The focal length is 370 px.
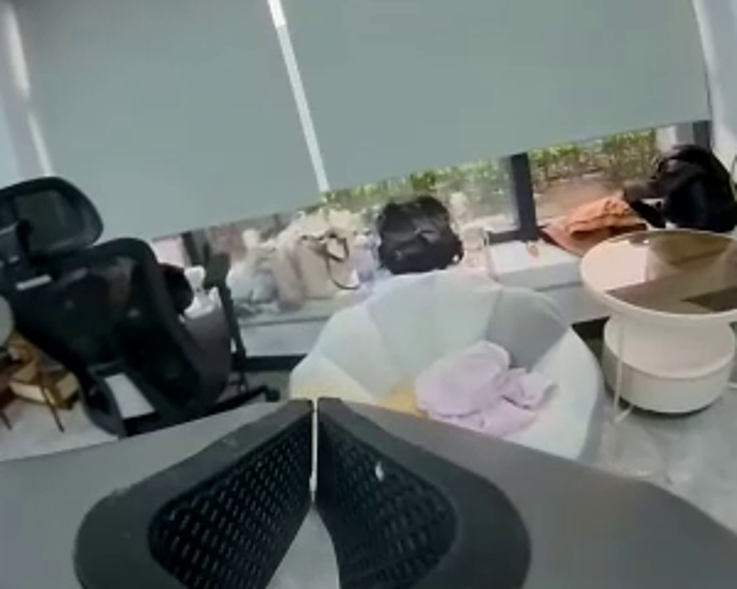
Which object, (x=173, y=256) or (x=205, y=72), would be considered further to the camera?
(x=173, y=256)

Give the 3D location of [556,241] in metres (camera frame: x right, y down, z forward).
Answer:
(0.771, -0.195, 1.458)

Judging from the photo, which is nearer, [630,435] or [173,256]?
[630,435]

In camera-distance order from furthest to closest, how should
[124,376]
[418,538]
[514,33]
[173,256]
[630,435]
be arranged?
[173,256]
[514,33]
[630,435]
[124,376]
[418,538]

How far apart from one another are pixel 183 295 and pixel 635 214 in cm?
203.5

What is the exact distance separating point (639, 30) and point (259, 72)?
160.2cm

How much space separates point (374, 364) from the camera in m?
1.245

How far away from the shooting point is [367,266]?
1.545 m

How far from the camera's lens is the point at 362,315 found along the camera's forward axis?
4.441ft

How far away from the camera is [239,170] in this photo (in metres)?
1.571

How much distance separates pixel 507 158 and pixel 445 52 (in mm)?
504

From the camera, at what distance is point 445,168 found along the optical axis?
1.453 meters

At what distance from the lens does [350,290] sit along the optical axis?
5.123 ft

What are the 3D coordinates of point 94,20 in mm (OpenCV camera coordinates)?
(-1424, -1401, 1287)

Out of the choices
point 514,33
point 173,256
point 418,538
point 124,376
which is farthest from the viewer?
point 173,256

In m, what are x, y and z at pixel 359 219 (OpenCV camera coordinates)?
(-0.042, -0.401, 1.974)

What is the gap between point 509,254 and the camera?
154.2 cm

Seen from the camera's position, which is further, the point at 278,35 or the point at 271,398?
the point at 271,398

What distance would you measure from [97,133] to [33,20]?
0.944 metres

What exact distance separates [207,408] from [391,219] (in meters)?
1.074

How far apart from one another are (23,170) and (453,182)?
2.475 metres

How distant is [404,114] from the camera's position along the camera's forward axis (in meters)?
1.375

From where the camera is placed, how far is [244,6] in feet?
4.013
